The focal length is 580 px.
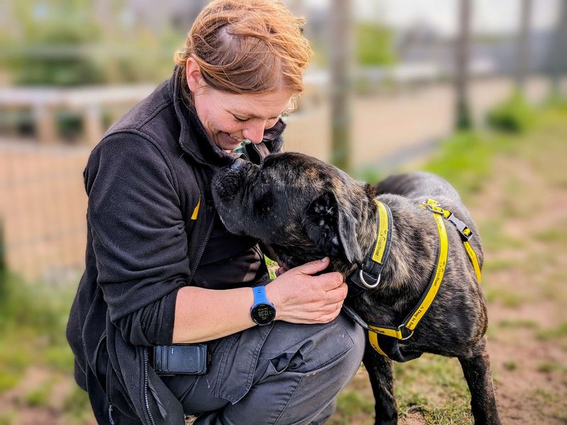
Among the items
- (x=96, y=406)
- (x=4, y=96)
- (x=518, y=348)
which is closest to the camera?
(x=96, y=406)

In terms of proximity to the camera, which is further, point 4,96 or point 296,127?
point 4,96

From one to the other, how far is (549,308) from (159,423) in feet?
12.8

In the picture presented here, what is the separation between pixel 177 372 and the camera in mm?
2449

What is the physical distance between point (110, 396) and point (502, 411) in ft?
6.92

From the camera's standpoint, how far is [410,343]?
275cm

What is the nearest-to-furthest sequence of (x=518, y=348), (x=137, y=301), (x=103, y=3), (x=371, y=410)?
1. (x=137, y=301)
2. (x=371, y=410)
3. (x=518, y=348)
4. (x=103, y=3)

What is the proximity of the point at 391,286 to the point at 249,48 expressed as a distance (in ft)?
3.98

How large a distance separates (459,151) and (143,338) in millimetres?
9328

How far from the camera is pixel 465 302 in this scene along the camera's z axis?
8.87 ft

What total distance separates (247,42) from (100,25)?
1129 centimetres

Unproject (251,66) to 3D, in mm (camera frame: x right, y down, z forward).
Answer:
(-129, -581, 2318)

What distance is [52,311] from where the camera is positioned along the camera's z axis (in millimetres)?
5570

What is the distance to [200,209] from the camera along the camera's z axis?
2545mm

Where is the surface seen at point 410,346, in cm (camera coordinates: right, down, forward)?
(61, 64, 277)

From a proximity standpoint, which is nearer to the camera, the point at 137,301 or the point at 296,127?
the point at 137,301

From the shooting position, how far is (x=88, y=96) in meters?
9.13

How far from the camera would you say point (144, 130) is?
2330 mm

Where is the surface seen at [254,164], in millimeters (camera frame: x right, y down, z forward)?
(-137, -223, 2713)

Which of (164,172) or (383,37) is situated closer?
(164,172)

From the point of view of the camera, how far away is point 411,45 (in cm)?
1391

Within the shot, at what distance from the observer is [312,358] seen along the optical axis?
2490 mm

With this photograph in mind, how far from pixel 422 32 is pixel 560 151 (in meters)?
4.75
